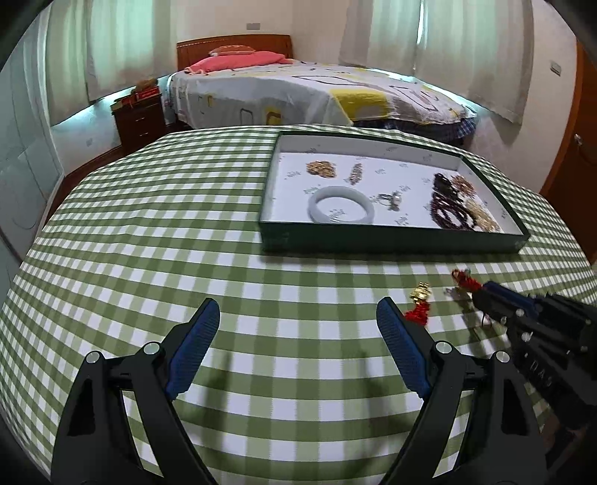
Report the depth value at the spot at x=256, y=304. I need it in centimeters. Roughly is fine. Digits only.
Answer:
16
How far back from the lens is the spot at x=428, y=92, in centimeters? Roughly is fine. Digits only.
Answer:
99
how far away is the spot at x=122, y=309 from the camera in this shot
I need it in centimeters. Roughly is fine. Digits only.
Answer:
15
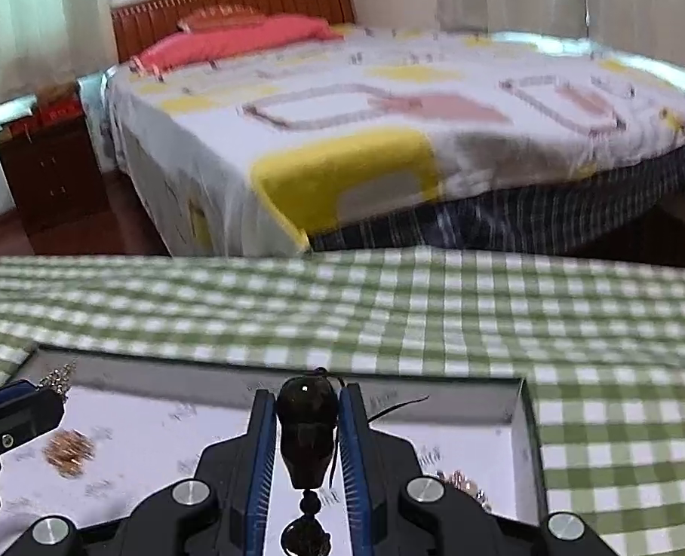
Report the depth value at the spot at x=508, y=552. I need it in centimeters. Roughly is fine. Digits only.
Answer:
6
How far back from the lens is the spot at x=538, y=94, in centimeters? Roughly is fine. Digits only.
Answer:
77
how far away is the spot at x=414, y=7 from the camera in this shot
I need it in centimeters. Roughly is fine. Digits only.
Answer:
203
